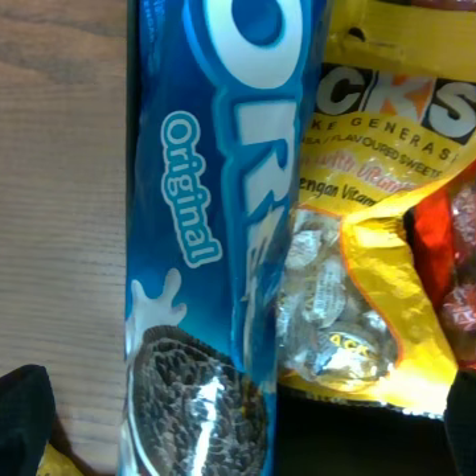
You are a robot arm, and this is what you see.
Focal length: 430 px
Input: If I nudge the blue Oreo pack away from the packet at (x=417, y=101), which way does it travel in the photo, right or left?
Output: Left.
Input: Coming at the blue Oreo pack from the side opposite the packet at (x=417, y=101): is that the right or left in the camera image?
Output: Left.
